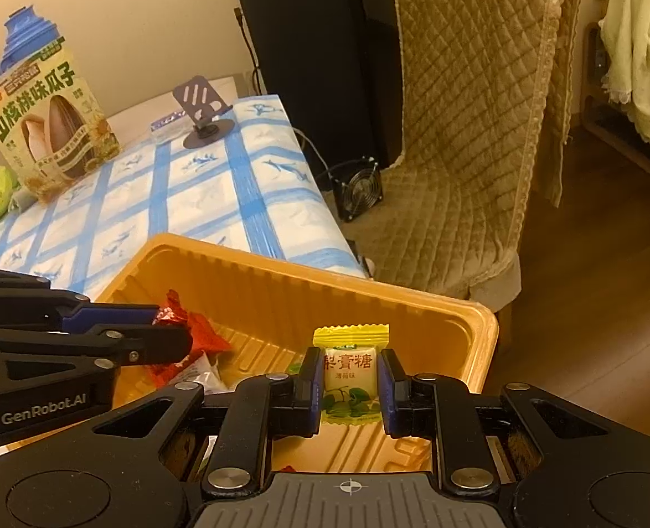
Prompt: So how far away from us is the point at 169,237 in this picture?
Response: About 0.321 metres.

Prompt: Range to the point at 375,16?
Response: About 2.802 metres.

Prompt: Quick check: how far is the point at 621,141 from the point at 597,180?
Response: About 0.318 metres.

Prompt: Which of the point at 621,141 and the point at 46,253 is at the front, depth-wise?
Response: The point at 46,253.

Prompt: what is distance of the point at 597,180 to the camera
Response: About 1.402 metres.

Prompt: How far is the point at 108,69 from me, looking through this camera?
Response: About 1.111 metres.

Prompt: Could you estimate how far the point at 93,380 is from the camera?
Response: About 0.119 metres.

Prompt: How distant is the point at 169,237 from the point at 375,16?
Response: About 3.164 metres.

